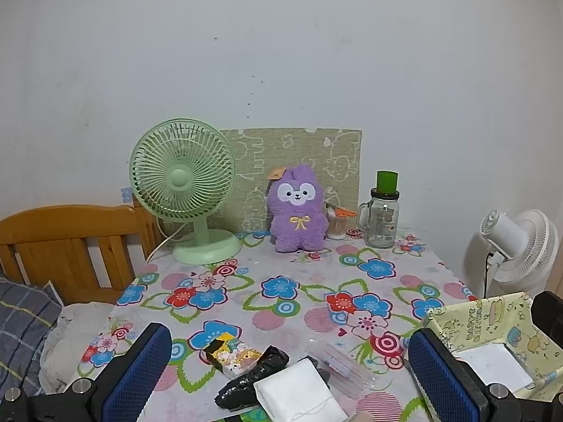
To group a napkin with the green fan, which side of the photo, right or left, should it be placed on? Left
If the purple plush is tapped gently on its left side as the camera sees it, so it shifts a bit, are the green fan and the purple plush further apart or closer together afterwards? Further apart
